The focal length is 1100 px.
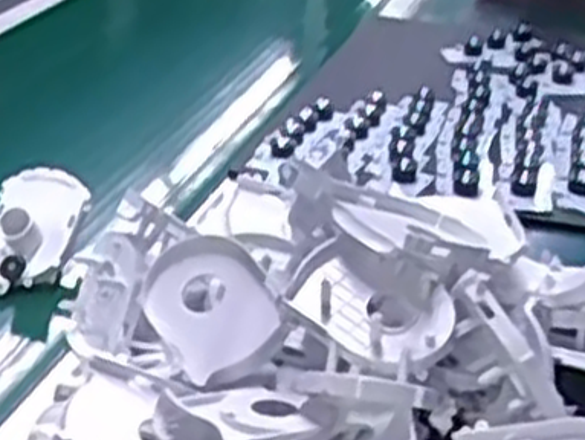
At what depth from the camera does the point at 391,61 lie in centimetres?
122.5

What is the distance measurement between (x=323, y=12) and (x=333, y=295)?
6.284ft

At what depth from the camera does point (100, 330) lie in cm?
67.8

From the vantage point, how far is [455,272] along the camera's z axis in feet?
1.971

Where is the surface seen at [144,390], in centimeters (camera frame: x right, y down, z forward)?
(-7.5, 8.6, 55.0)

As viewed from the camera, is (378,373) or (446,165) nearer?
(378,373)

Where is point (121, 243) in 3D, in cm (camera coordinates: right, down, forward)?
(-10.5, 1.4, 67.5)

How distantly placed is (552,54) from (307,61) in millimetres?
1562

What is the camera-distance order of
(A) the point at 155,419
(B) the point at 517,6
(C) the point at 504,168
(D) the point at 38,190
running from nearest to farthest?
(A) the point at 155,419 < (D) the point at 38,190 < (C) the point at 504,168 < (B) the point at 517,6

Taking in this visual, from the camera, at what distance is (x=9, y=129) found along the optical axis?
1.839 metres

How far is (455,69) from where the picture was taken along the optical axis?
1.155 meters

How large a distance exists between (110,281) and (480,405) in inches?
9.23

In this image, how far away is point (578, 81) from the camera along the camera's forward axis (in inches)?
42.30

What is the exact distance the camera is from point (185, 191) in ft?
3.201

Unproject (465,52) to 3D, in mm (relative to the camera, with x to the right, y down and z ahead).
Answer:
(172, -167, 1144)

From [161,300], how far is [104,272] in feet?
0.373

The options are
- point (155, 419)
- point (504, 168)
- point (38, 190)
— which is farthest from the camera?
point (504, 168)

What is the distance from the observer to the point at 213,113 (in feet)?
4.025

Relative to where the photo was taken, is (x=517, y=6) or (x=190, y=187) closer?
(x=190, y=187)

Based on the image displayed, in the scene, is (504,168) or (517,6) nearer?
(504,168)

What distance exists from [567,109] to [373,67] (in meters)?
0.284

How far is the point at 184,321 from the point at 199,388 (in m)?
0.039

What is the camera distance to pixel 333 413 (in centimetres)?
55.0
